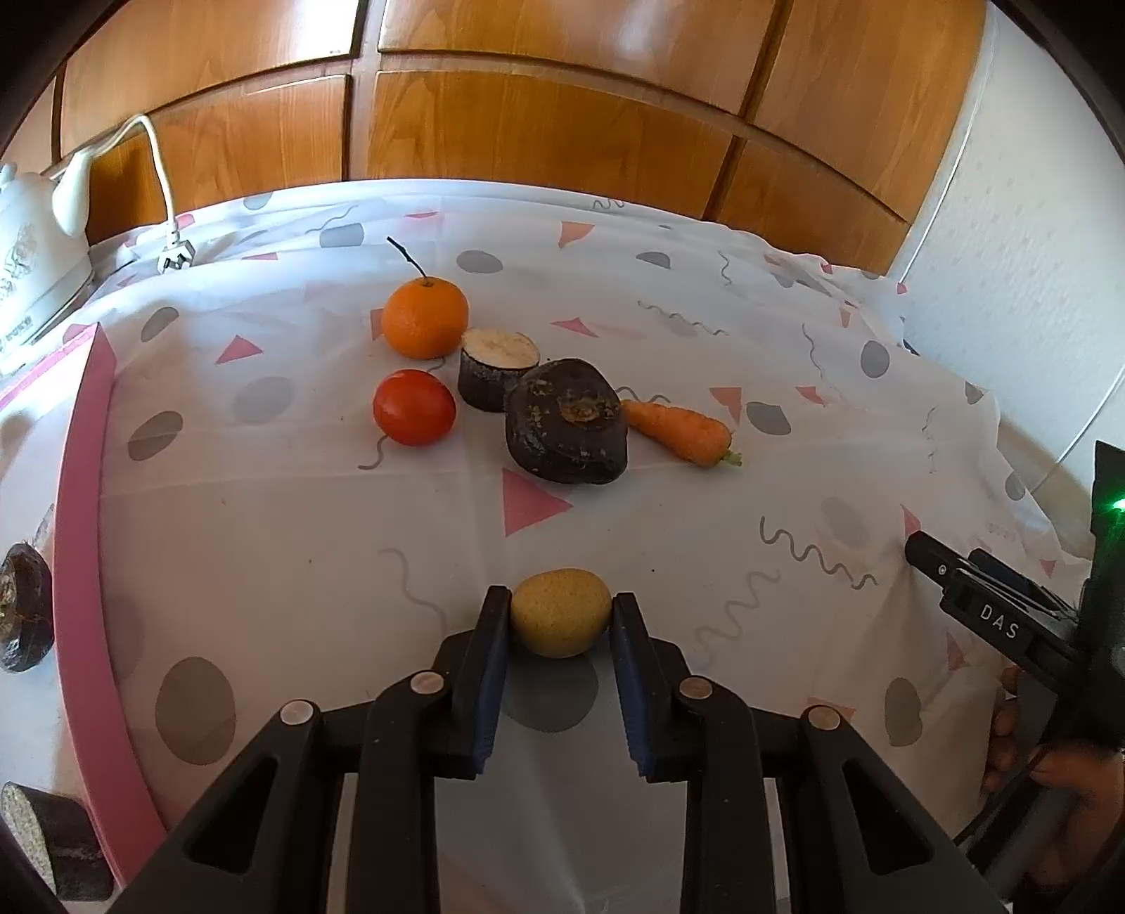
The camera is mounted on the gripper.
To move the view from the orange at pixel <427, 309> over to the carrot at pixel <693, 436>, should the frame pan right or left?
Right.
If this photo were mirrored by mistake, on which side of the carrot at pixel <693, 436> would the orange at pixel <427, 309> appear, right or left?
Right.
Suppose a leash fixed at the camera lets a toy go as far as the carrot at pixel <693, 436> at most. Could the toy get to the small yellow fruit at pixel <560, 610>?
Yes.
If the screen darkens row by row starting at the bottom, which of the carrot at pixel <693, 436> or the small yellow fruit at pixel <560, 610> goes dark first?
The small yellow fruit.
